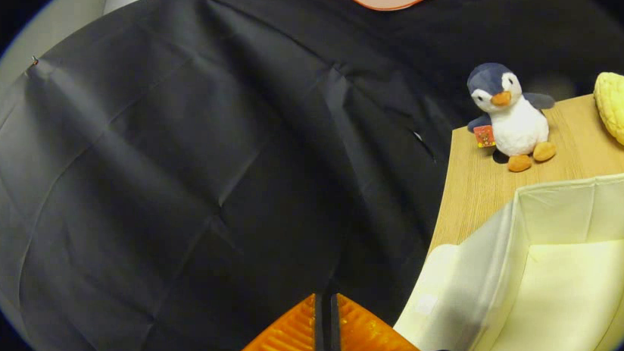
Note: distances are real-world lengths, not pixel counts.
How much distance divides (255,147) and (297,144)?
0.135 metres

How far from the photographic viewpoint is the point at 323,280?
634mm

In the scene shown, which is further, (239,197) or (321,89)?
(321,89)

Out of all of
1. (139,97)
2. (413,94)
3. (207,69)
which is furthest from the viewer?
(413,94)

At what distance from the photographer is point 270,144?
2.157 ft

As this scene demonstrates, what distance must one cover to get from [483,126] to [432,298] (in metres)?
0.387

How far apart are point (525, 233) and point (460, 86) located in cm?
59.2

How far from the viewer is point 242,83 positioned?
0.659 meters

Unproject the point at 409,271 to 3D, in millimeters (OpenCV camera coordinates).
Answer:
(427, 480, 955)

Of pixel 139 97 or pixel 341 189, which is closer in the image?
pixel 139 97

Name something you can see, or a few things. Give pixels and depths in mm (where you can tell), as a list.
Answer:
- table (475, 185): 461 mm
- plush penguin (510, 117): 330 mm
- storage box (559, 276)

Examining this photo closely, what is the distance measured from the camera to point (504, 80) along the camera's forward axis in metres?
0.292

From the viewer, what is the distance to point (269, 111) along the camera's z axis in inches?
27.20

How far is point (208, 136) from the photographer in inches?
22.84

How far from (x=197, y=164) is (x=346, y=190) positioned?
47.2cm

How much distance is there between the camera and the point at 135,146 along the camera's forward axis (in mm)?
485

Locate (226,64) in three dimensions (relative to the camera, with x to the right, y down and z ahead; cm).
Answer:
(-25.7, -38.4, 64.9)

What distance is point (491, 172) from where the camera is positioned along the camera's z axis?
1.450 ft
